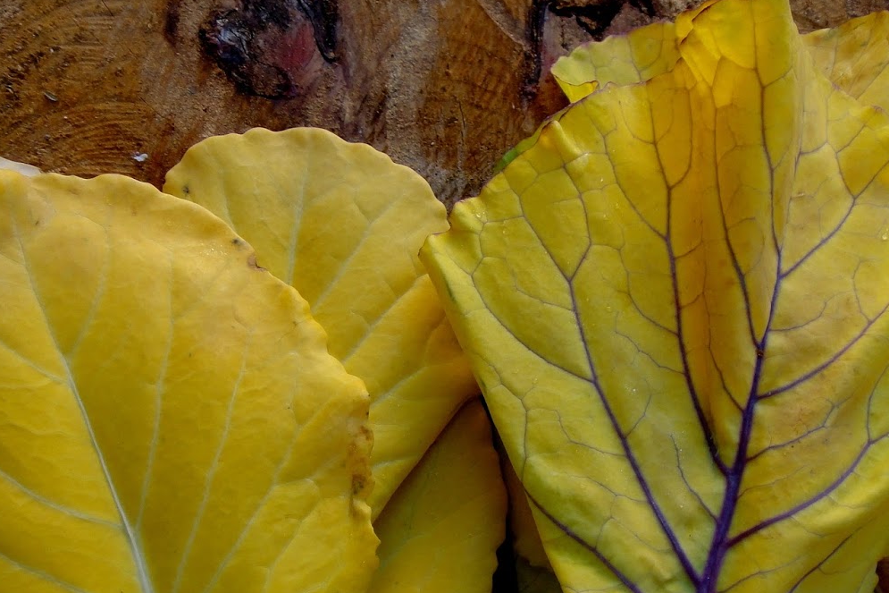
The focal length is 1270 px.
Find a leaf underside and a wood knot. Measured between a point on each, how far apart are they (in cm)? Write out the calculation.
Leaf underside: at (95, 471), depth ≈ 39.2 cm
Wood knot: at (274, 38), depth ≈ 46.2 cm
Gap in the image plane ≈ 16.0 cm
Depth gap = 46.2 − 39.2 = 7.0 cm
Straight-line distance = √(gap in the image plane² + depth gap²) = √(16.0² + 7.0²) = 17.5 cm
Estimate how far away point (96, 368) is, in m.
0.388
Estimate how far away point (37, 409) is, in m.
0.385
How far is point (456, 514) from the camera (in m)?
0.438
